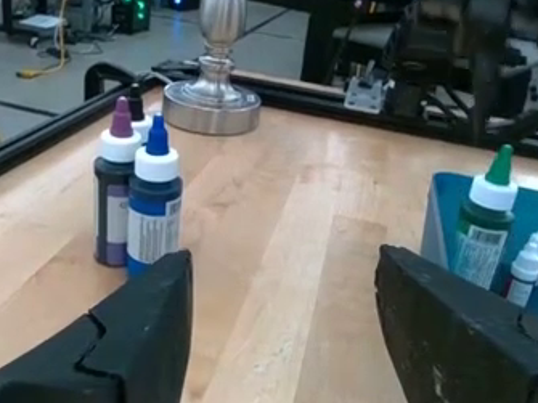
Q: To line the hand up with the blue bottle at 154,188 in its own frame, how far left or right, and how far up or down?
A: Left 5.9 centimeters / down 6.5 centimeters.
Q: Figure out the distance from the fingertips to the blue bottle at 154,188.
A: Approximately 22.0 centimeters.
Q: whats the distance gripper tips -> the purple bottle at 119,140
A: Approximately 24.6 centimeters.
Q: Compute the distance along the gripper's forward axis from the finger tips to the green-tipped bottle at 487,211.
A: Approximately 20.2 centimeters.
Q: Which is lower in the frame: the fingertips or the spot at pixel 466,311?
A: The spot at pixel 466,311.
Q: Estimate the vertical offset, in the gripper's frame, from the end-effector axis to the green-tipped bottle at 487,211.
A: Down 8.0 centimeters.
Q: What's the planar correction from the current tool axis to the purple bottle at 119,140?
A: Left 8.4 centimeters / down 4.2 centimeters.
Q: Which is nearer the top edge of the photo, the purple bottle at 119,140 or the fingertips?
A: The purple bottle at 119,140.
